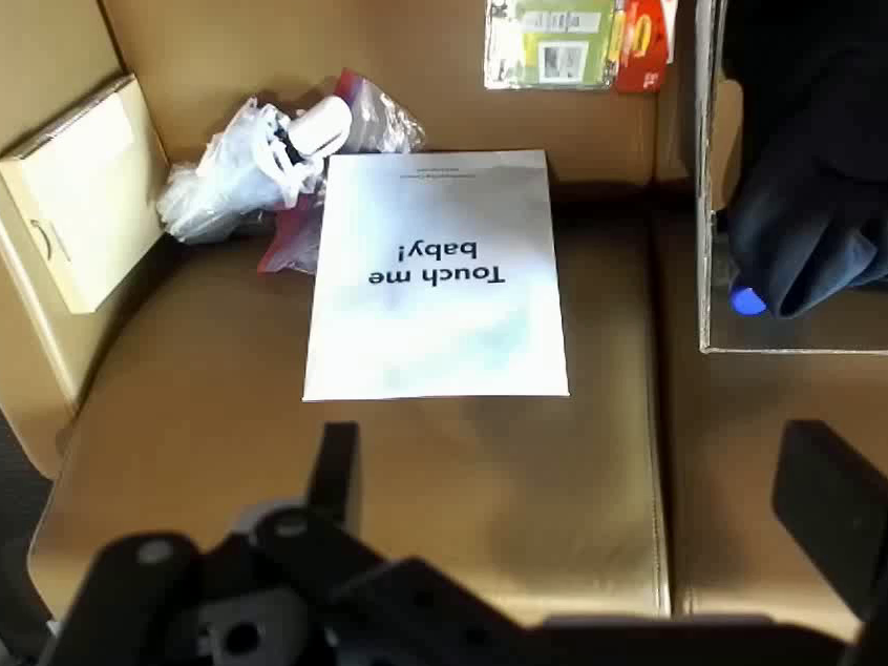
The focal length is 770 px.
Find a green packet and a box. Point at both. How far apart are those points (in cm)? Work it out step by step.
Green packet: at (548, 35), depth ≈ 71.5 cm
Box: at (86, 169), depth ≈ 77.6 cm
Gap across the image ≈ 46.8 cm
Depth gap = 77.6 - 71.5 = 6.1 cm
Distance = √(gap across the image² + depth gap²) = √(46.8² + 6.1²) = 47.2 cm
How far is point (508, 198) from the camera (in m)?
0.781
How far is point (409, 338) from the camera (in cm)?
69.5
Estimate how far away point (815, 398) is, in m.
0.615
